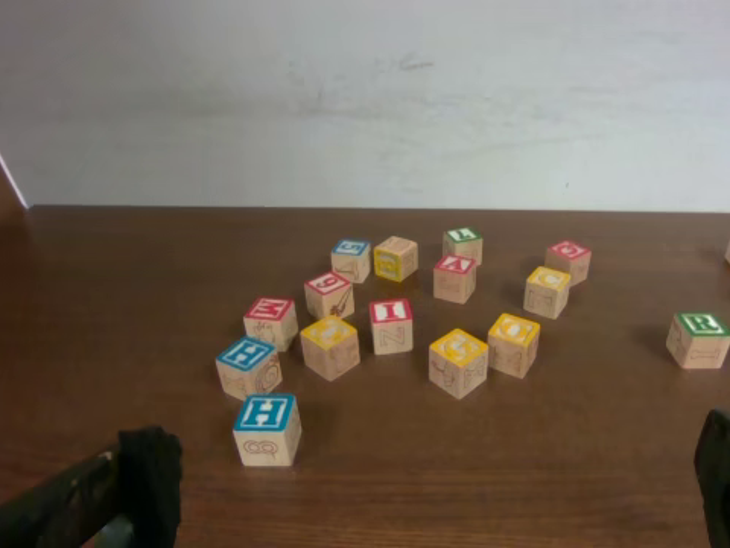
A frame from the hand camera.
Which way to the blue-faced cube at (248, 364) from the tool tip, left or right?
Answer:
left
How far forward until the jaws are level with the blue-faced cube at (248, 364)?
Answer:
roughly 0.199 metres
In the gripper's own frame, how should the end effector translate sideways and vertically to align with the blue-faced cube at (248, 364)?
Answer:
left by 0.117 metres and down by 0.127 metres
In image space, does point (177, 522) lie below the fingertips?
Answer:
yes
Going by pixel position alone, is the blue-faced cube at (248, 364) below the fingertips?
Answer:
no
